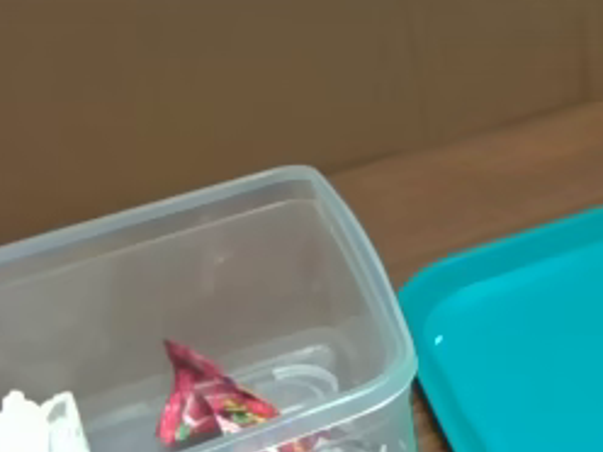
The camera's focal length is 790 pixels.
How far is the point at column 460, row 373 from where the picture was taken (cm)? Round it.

37

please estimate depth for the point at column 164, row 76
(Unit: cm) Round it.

59

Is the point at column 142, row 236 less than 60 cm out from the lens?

Yes

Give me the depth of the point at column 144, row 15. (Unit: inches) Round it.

22

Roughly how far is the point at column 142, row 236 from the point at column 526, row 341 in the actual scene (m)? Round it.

0.19

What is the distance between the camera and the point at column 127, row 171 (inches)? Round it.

24

